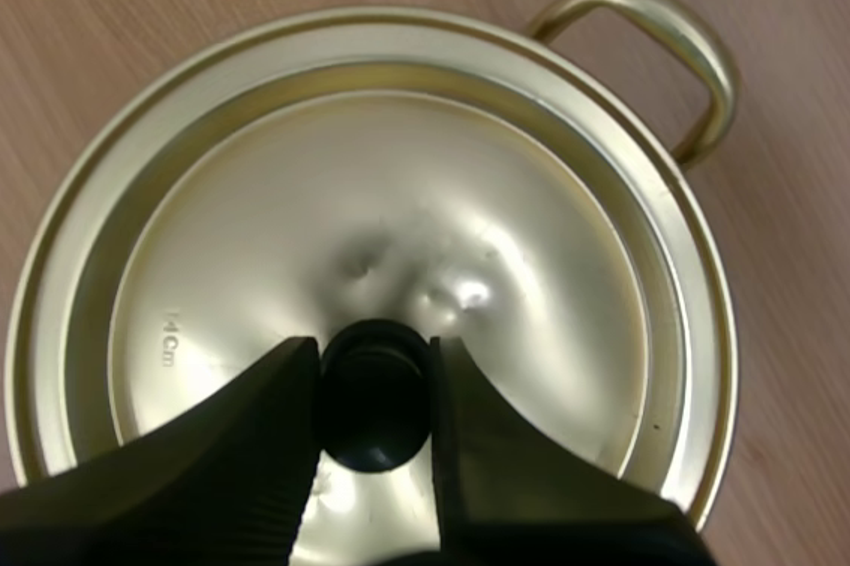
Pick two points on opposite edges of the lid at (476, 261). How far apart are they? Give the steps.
Physical size ~ 16.8 cm
Opposite edges: (39, 233), (723, 277)
Size in the image = sqrt((723 - 39)**2 + (277 - 233)**2) = 685 px
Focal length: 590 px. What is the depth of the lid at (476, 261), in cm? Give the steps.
Depth = focal length * physical size / size in the image = 590 * 16.8 / 685 = 14.5 cm
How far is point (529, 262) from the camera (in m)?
0.15
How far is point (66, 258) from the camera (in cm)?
14.1
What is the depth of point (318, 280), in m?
0.15
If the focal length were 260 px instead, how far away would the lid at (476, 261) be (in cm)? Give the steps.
Depth = focal length * physical size / size in the image = 260 * 16.8 / 685 = 6.4 cm
